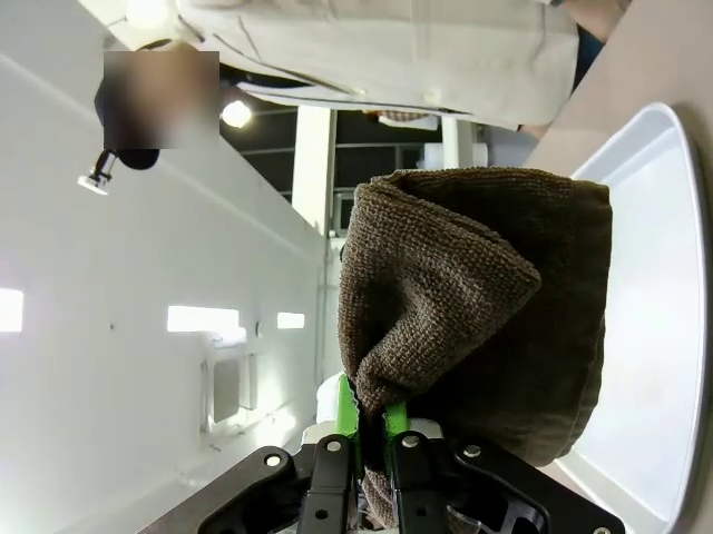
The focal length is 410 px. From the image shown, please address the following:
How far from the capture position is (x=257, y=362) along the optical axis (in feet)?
11.82

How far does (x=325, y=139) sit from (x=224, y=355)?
11.279ft

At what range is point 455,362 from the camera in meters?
0.11

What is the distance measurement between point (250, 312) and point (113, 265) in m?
1.60

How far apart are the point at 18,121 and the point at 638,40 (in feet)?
7.18

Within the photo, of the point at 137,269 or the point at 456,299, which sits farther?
the point at 137,269

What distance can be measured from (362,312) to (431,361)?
2.5 cm

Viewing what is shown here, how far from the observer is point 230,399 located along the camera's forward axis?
3.10 meters

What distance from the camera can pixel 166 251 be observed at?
248.3 cm

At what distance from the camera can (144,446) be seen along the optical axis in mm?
2111

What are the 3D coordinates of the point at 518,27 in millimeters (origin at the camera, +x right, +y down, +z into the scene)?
(210, -312, 403)

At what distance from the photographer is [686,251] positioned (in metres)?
0.24

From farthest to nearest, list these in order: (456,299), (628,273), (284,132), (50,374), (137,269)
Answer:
(284,132) → (137,269) → (50,374) → (628,273) → (456,299)

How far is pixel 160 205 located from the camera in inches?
95.86

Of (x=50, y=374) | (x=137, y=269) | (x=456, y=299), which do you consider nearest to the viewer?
(x=456, y=299)

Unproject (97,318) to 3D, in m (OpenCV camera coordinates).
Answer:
(-1.335, 0.209, 1.877)

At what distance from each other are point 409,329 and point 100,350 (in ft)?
7.40

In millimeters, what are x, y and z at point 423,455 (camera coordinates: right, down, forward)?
(19, 43, 93)

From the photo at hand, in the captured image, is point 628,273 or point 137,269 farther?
point 137,269

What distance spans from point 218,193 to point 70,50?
1.69 meters

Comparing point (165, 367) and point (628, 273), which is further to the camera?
point (165, 367)

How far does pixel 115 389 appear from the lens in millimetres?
1950

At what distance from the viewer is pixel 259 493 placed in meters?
0.08
